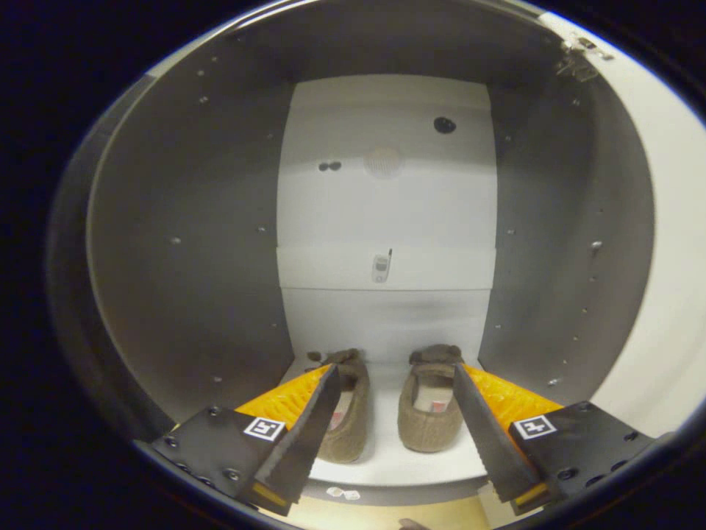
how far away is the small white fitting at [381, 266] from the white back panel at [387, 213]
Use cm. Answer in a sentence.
The distance separating the white back panel at [387, 213] and the small white fitting at [381, 266] is roughly 9.3cm.
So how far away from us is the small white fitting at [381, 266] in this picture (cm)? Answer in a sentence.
The range from the camera to the small white fitting at [381, 266] is 36.3cm.
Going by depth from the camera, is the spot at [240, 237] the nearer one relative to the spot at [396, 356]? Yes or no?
Yes
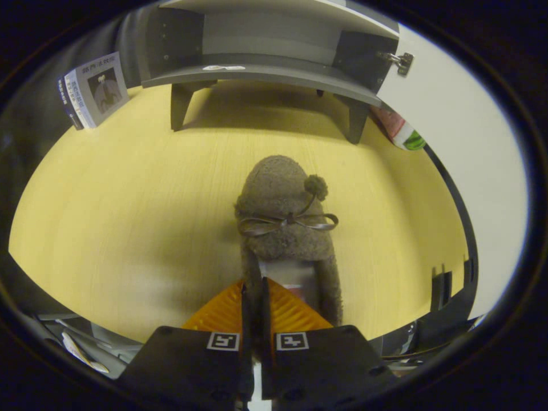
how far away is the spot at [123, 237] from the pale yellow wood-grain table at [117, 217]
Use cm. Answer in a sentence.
The distance separating the pale yellow wood-grain table at [117, 217] and the spot at [123, 237] is roughly 3.4cm.
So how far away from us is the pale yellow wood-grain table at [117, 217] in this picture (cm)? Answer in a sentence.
The range from the camera to the pale yellow wood-grain table at [117, 217] is 17.4cm.
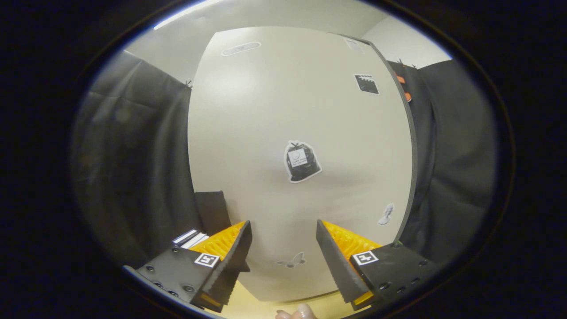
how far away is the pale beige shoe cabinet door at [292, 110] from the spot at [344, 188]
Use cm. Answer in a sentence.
The distance separating the spot at [344, 188] and the pale beige shoe cabinet door at [292, 110] is roughly 10.1cm.
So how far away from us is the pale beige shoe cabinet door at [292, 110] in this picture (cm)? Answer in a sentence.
The range from the camera to the pale beige shoe cabinet door at [292, 110] is 12.9cm.
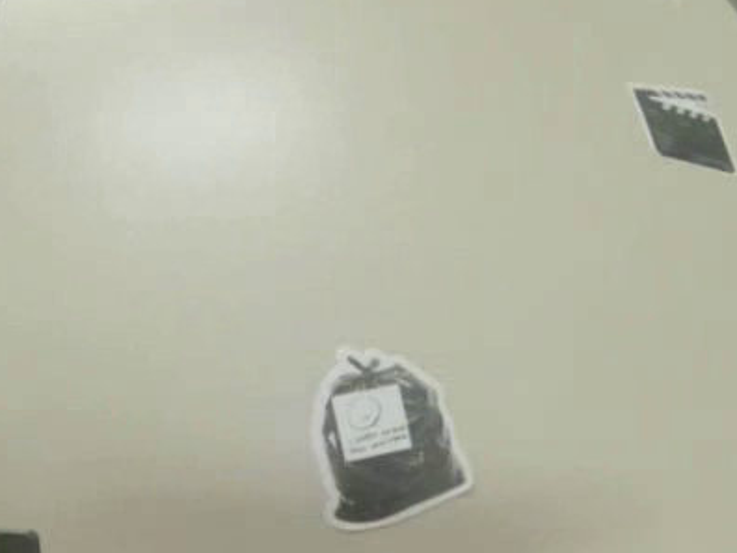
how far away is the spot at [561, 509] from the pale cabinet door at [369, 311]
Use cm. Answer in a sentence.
The distance separating the pale cabinet door at [369, 311] and the spot at [561, 509] is roughly 6.7cm.
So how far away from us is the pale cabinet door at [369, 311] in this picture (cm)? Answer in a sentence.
The range from the camera to the pale cabinet door at [369, 311] is 13.6cm.
